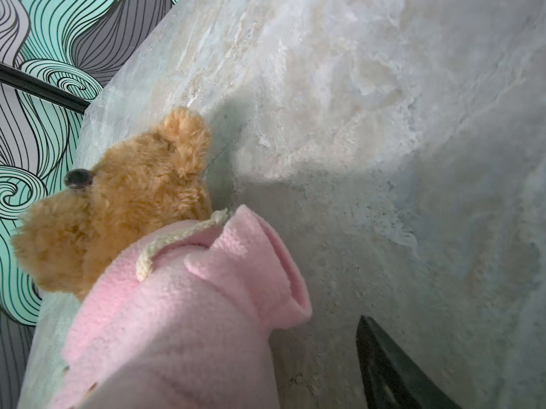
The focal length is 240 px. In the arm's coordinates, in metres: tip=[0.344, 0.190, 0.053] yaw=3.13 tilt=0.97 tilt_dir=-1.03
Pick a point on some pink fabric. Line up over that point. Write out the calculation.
Pink fabric: pixel (165, 335)
Going straight down, the gripper lands at: (326, 314)
Error right in the picture ≈ -0.017 m
Error up in the picture ≈ 0.003 m
Picture right, in the arm's axes = (cos(yaw), sin(yaw)) = (cos(3.13), sin(3.13)) = (-1.000, 0.012)
Picture up, in the arm's axes = (-sin(yaw), cos(yaw)) = (-0.012, -1.000)
Move = error right × picture right + error up × picture up = -0.017 × (-1.000, 0.012) + 0.003 × (-0.012, -1.000) = (0.017, -0.003) m
New position = tip + move = (0.344, 0.190) + (0.017, -0.003) = (0.361, 0.187) m
Distance to move = √(0.017² + (-0.003)²) = 0.017 m
Lined up already (within 0.02 m)? 0.017 < 0.02, so yes
